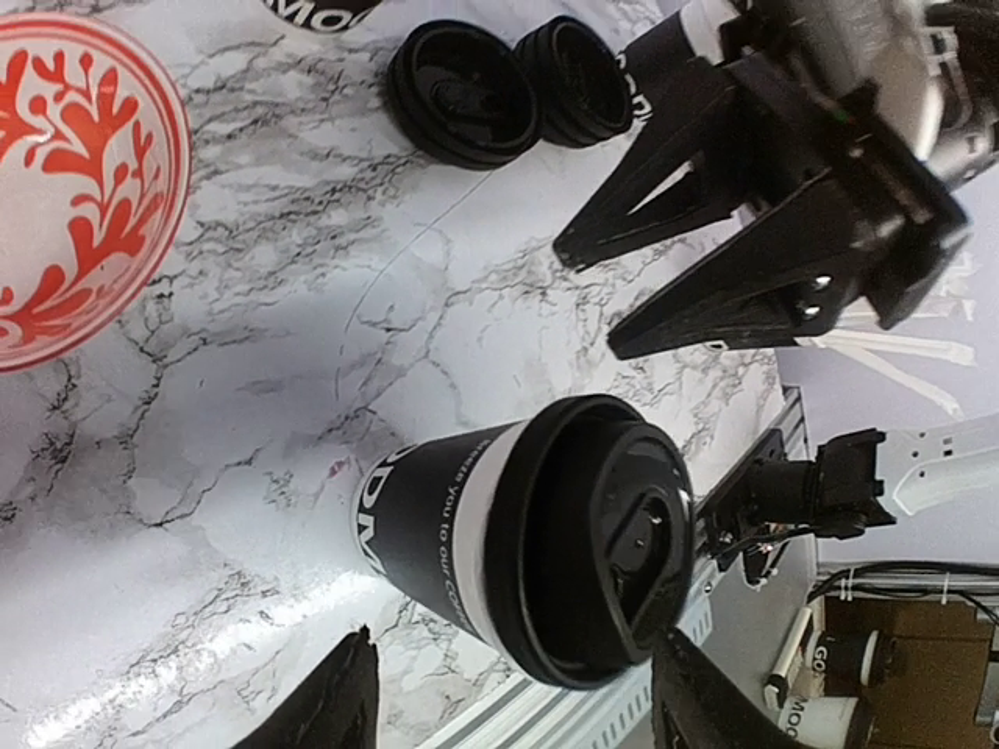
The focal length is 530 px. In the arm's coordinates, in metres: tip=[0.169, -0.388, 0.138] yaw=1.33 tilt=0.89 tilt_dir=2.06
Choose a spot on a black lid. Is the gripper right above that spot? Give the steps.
Black lid: at (462, 100)
Going straight down, the gripper lands at: (287, 548)
Gap right in the picture ~ 0.077 m
Gap up in the picture ~ 0.226 m
Picture right, in the arm's axes = (cos(yaw), sin(yaw)) = (cos(1.33), sin(1.33)) = (0.238, 0.971)
Picture up, in the arm's axes = (-sin(yaw), cos(yaw)) = (-0.971, 0.238)
Move = gap right * picture right + gap up * picture up = 0.077 * (0.238, 0.971) + 0.226 * (-0.971, 0.238) = (-0.201, 0.129) m
Target = tip + move = (0.169, -0.388) + (-0.201, 0.129) = (-0.032, -0.259) m
Length of the move = sqrt((-0.201)**2 + 0.129**2) = 0.239 m
Lined up (within 0.02 m)? 0.239 >= 0.02, so no
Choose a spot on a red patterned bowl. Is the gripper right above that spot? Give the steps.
Red patterned bowl: at (95, 131)
Going straight down, the gripper lands at: (287, 548)
Gap right in the picture ~ -0.093 m
Gap up in the picture ~ 0.148 m
Picture right, in the arm's axes = (cos(yaw), sin(yaw)) = (cos(1.33), sin(1.33)) = (0.238, 0.971)
Picture up, in the arm's axes = (-sin(yaw), cos(yaw)) = (-0.971, 0.238)
Move = gap right * picture right + gap up * picture up = -0.093 * (0.238, 0.971) + 0.148 * (-0.971, 0.238) = (-0.166, -0.055) m
Target = tip + move = (0.169, -0.388) + (-0.166, -0.055) = (0.003, -0.443) m
Length of the move = sqrt((-0.166)**2 + (-0.055)**2) = 0.175 m
Lined up (within 0.02 m)? 0.175 >= 0.02, so no
